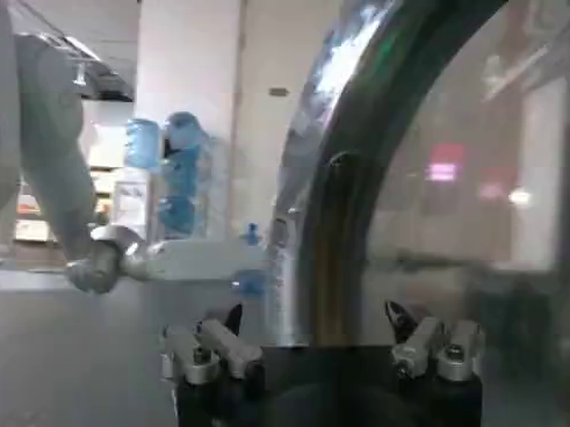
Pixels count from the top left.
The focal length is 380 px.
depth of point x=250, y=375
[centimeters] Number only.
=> 12.9
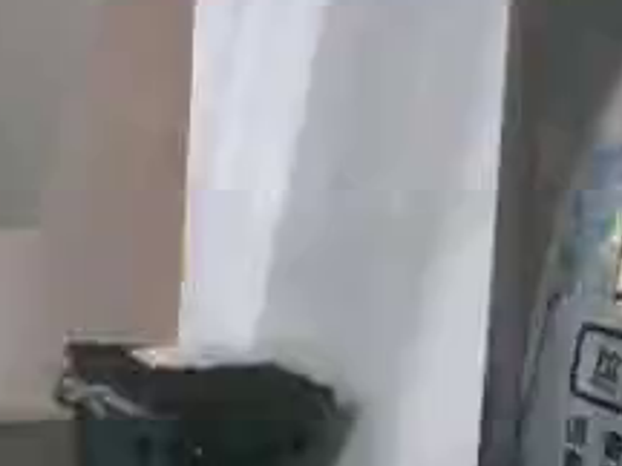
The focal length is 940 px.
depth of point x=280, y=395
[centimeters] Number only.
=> 166.2
